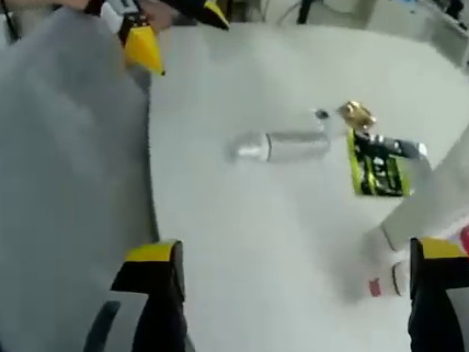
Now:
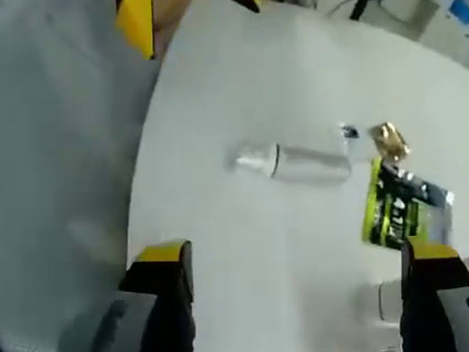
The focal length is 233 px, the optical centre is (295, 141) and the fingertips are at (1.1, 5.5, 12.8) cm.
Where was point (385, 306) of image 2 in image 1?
[393, 240]
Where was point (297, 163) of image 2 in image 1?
[286, 145]
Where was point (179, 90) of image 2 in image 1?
[171, 108]
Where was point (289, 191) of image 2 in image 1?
[284, 168]
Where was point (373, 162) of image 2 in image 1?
[346, 134]
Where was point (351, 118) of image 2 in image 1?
[320, 104]
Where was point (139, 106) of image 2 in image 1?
[139, 129]
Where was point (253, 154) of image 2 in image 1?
[249, 144]
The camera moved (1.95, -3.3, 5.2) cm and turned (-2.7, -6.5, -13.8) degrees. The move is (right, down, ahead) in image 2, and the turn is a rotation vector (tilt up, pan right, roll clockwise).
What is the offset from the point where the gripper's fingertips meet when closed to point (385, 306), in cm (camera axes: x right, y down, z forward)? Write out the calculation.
Same point in image 1: (393, 240)
Lens distortion: too large to triangulate
Depth ≈ 15.2 cm
Right of the camera ≈ 7.7 cm
Down from the camera ≈ 14.2 cm
From the fingertips = (right, down, depth) − fingertips = (7.7, 14.2, 15.2) − (1.1, 5.5, 12.8) = (6.6, 8.7, 2.4) cm
Would closing now pinch that exact spot? no
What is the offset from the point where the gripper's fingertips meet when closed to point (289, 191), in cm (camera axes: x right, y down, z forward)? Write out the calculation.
Same point in image 1: (284, 168)
Lens distortion: small
Without the rotation = (284, 168) rotated by (2.7, 6.5, 13.8) degrees = (305, 157)
Disparity in y = 157 − 191 = -34 px
Pixels from centre = 157 − 141 = 16 px
Depth = (focal length × move down − pixels from centre × move ahead) ÷ disparity = (233 × (-3.3) − 16 × 5.2) ÷ (-34) = (-768.9 − 83.2) ÷ (-34) = -852.1 ÷ (-34) = 25.1 cm
Right of the camera = (x − centre x) × depth ÷ focal length = (289 − 295) × 25.1 ÷ 233 = -0.6 cm
Down from the camera = (y − centre y) × depth ÷ focal length = (191 − 141) × 25.1 ÷ 233 = 5.4 cm
From the fingertips = (right, down, depth) − fingertips = (-0.6, 5.4, 25.1) − (1.1, 5.5, 12.8) = (-1.7, -0.1, 12.3) cm
Would closing now pinch that exact spot? no
